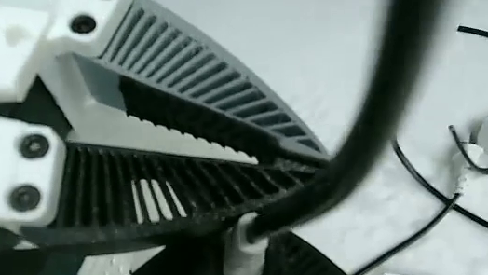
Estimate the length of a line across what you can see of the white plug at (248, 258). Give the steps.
Actual size ≈ 1.2 cm
Endpoints: (223, 256), (265, 260)
Apparent size = √((265 − 223)² + (260 − 256)²) = 42 px
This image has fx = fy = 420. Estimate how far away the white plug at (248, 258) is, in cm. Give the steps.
Depth = focal length × actual size / apparent size = 420 × 1.2 / 42 = 12.0 cm
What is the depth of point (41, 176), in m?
0.09
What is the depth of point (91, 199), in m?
0.10
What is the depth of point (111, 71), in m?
0.10
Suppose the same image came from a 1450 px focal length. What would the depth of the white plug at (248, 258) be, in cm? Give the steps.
Depth = focal length × actual size / apparent size = 1450 × 1.2 / 42 = 41.4 cm
